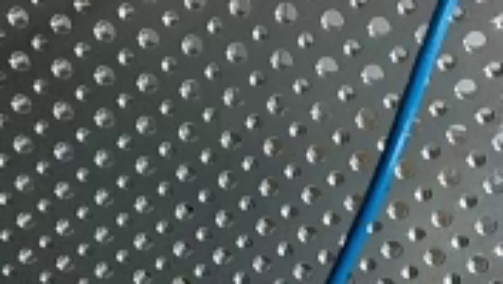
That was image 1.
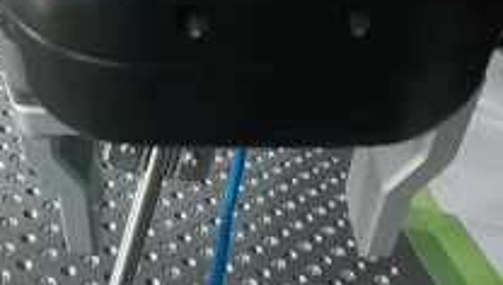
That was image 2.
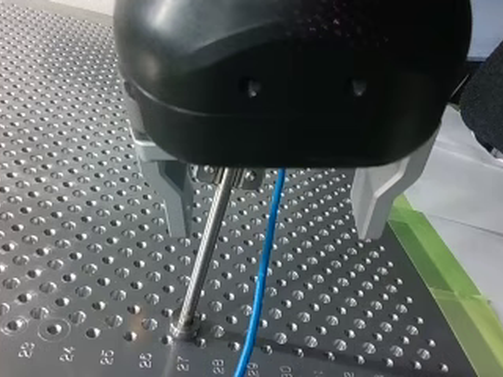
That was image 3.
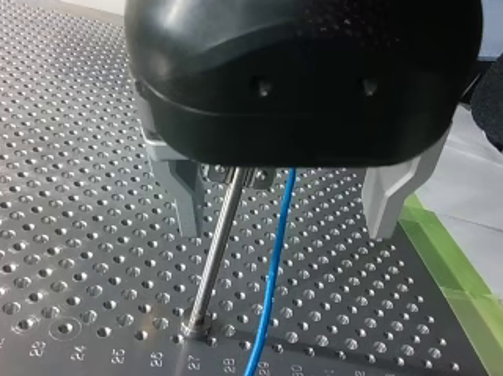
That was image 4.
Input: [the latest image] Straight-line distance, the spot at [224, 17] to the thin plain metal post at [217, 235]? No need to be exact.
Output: around 16 cm
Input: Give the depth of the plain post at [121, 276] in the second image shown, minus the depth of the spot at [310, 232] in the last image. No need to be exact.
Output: -15 cm
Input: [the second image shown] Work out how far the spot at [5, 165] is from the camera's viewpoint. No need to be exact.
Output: around 38 cm
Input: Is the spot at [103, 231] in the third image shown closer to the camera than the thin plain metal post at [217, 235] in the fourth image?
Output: no
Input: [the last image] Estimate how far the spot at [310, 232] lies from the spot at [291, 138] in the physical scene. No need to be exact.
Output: around 30 cm
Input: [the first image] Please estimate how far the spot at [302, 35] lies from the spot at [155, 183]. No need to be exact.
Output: around 10 cm
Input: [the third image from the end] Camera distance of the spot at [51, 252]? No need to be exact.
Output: around 33 cm
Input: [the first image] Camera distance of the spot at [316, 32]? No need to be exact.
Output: around 37 cm
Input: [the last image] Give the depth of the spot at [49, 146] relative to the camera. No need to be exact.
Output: around 41 cm
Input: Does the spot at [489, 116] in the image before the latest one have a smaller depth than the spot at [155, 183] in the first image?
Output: no
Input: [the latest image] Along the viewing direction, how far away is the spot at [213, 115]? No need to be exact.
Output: around 9 cm
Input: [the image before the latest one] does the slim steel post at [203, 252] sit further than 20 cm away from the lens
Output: yes
